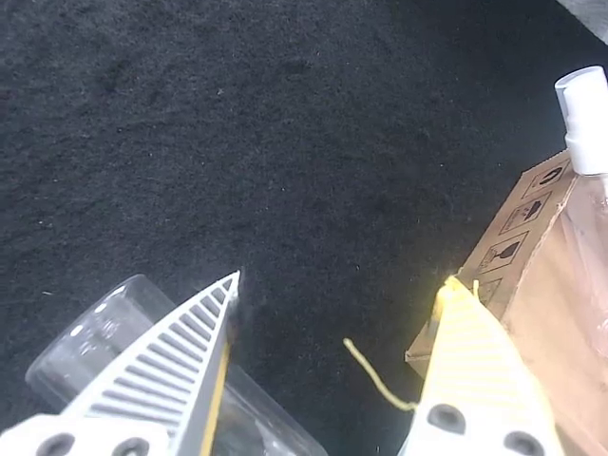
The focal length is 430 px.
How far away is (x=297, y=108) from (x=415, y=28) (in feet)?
0.373

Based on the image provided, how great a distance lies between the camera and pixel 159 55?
199mm

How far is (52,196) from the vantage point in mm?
160

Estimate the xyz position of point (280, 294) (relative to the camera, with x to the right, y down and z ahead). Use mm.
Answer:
(-5, 29, 176)

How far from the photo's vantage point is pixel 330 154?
211 millimetres

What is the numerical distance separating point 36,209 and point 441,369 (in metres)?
0.144

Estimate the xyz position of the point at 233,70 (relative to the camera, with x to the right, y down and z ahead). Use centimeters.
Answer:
(-2.9, -7.3, 21.0)

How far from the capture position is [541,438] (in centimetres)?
6.8

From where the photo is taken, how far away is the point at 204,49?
20.9 centimetres

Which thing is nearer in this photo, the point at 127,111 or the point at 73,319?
the point at 73,319

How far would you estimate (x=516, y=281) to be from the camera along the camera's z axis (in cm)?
16.9

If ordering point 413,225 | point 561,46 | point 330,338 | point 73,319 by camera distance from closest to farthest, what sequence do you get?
point 73,319
point 330,338
point 413,225
point 561,46

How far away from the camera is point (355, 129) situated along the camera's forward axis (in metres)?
0.223

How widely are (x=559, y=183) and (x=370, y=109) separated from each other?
98 mm

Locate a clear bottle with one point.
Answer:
[91, 342]

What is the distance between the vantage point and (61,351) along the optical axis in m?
0.117

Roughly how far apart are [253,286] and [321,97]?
0.108 m

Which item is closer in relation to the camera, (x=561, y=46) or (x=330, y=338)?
(x=330, y=338)
